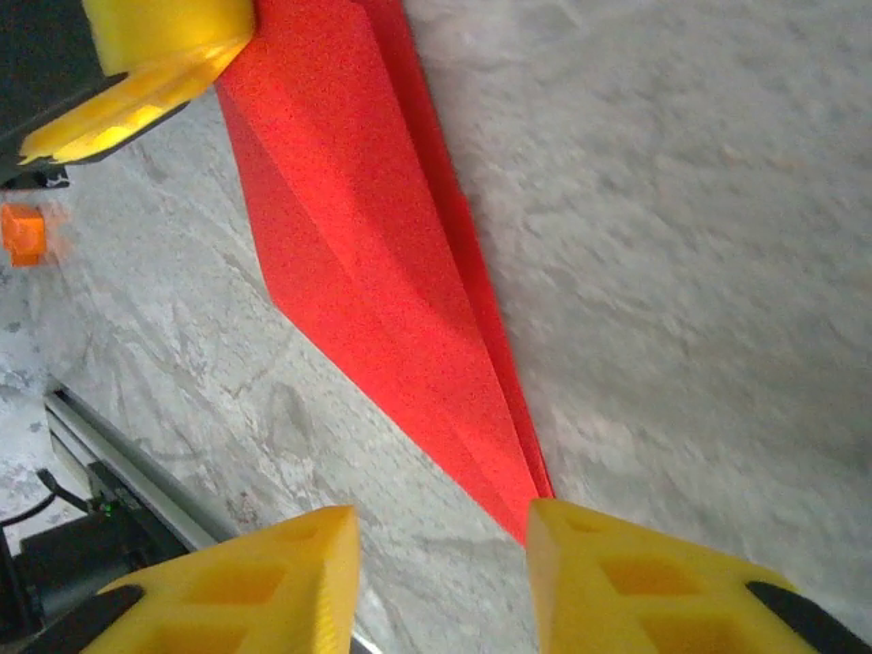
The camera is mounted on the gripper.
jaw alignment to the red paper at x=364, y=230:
2 centimeters left, 4 centimeters up
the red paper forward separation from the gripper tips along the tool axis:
7 centimeters
